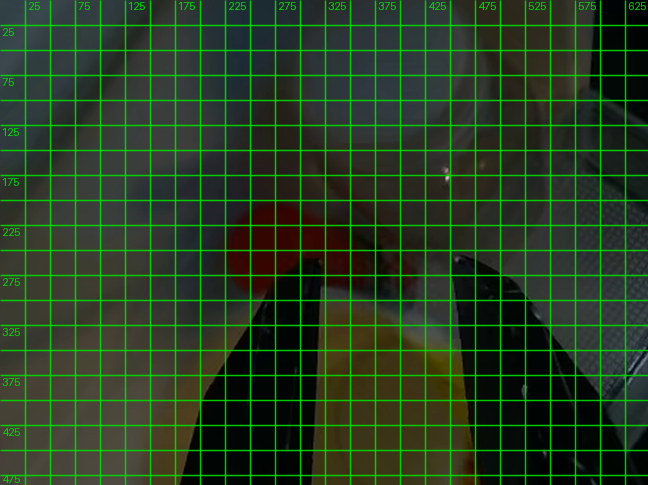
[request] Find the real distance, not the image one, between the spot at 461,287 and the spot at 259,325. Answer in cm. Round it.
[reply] around 4 centimeters
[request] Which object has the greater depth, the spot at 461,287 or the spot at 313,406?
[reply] the spot at 461,287
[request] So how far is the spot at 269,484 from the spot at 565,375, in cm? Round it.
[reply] around 4 centimeters
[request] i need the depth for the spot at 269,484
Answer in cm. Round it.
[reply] around 7 centimeters
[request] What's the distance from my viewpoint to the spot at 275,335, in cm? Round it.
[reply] around 9 centimeters
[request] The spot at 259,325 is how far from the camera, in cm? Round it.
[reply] around 9 centimeters
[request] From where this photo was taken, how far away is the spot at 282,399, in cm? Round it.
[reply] around 8 centimeters
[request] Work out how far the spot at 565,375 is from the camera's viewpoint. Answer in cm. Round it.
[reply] around 8 centimeters
